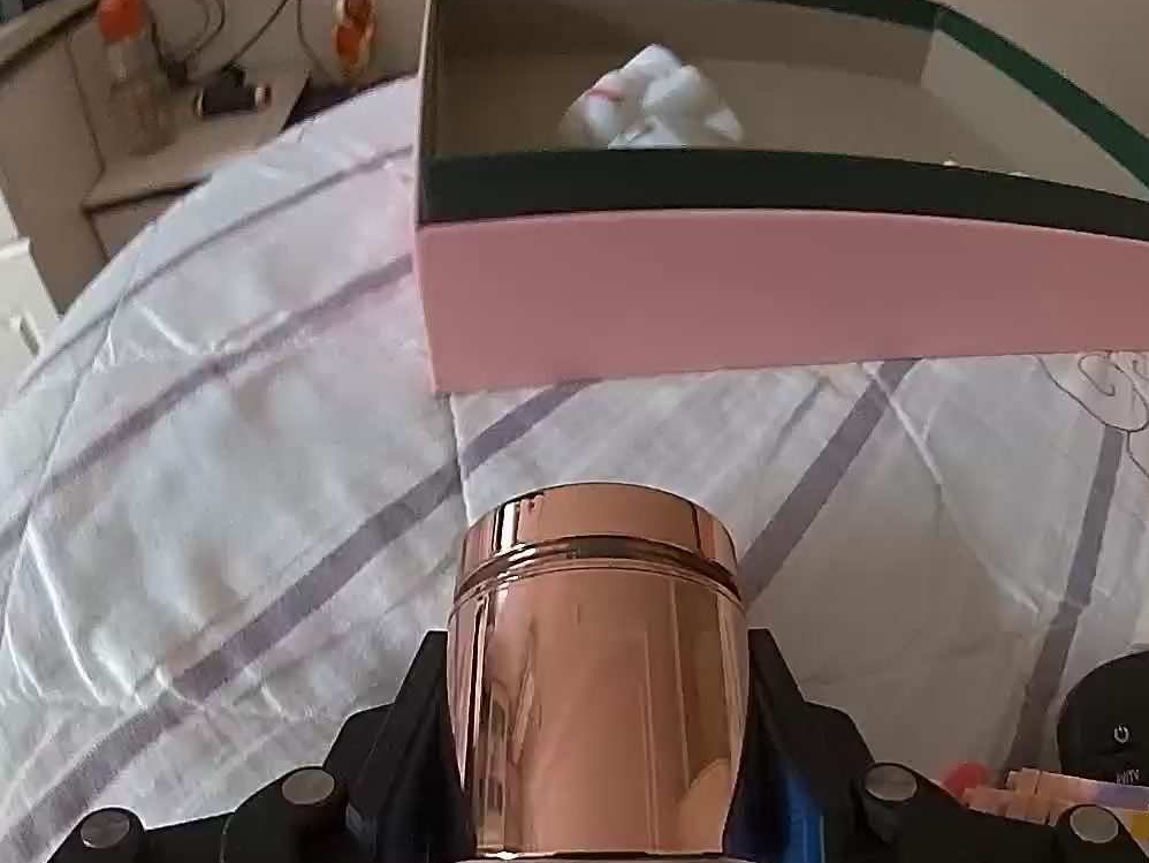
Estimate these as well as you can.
**From the camera, how far is the rose-gold can at pixel (598, 637)?**
89 millimeters

**Width across the rose-gold can at pixel (598, 637), please.**
41 millimeters

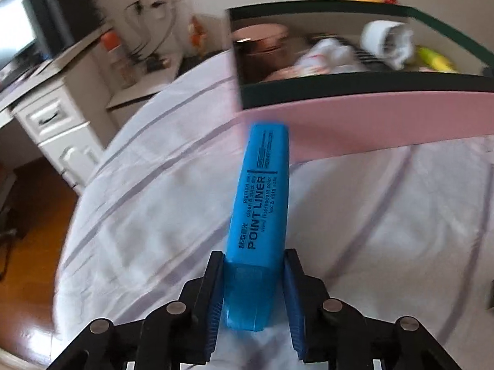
**From the camera, how far is the blue highlighter at pixel (255, 244)?**
101 millimeters

**Width across the blue highlighter at pixel (255, 244), please.**
23 millimeters

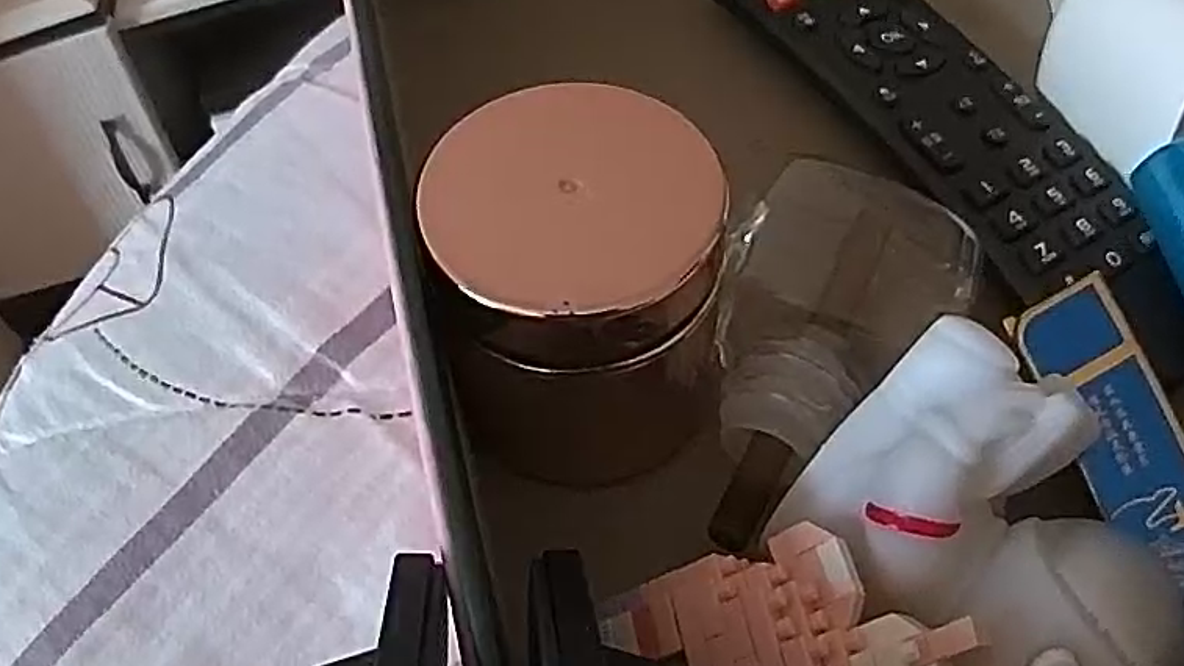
**From the camera, how far is the copper-lidded jar at pixel (573, 205)?**
131 millimeters

**Width across the copper-lidded jar at pixel (573, 205), please.**
37 millimeters

